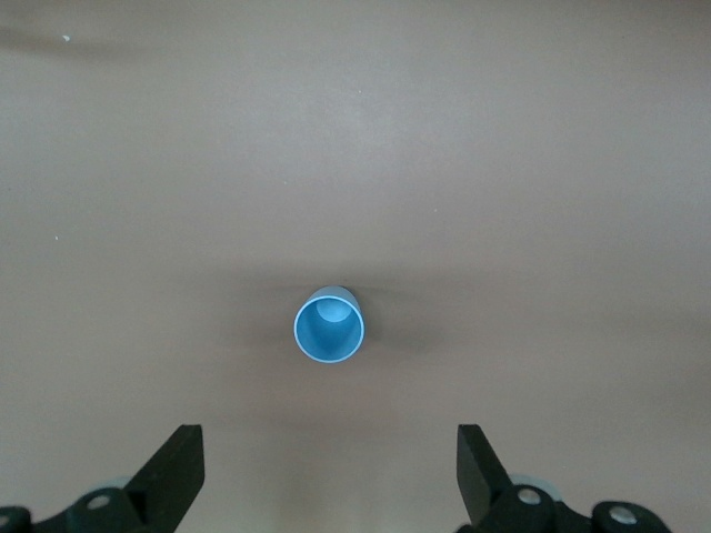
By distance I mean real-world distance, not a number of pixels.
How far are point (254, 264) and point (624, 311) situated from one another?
50.6 cm

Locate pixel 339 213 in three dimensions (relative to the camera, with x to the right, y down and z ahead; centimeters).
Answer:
(-2.5, -7.4, 55.4)

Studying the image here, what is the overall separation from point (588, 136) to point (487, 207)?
0.150 meters

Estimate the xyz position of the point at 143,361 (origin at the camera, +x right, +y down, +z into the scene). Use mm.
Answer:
(-300, 126, 597)

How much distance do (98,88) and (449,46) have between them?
0.426 metres

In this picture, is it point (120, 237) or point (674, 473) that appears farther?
point (674, 473)

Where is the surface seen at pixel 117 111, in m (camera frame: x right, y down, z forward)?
(-0.296, -0.196, 0.523)

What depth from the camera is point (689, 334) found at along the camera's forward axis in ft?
1.952

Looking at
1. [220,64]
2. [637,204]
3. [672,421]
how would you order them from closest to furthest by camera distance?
[220,64], [637,204], [672,421]

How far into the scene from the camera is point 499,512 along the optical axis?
0.100 metres

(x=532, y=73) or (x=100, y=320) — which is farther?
(x=100, y=320)

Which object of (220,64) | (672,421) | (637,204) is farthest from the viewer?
(672,421)

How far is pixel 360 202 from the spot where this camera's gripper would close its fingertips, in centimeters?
41.4

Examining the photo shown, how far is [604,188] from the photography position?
0.548 m

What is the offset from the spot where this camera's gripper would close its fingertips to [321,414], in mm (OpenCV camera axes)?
(-43, 144, 455)

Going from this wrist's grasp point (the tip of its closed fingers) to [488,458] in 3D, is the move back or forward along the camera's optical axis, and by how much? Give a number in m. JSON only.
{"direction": "back", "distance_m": 0.041}

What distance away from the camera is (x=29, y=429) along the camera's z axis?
24.36 inches

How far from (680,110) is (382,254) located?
1.341 feet

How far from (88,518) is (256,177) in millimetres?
482

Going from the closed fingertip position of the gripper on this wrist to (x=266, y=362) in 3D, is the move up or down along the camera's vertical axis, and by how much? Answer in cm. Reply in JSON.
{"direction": "down", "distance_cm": 6.5}

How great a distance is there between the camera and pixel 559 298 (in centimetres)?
58.1

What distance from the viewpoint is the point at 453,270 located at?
572 mm

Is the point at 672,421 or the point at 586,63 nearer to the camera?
the point at 586,63

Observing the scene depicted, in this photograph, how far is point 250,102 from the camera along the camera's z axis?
52.2 cm

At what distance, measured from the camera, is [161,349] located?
0.593m

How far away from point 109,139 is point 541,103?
53.5 centimetres

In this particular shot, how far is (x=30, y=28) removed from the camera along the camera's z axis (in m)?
0.501
